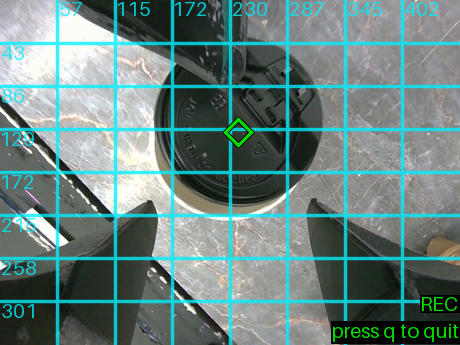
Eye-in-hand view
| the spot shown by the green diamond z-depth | 15.4 centimetres |
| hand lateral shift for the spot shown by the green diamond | Right 0.3 centimetres |
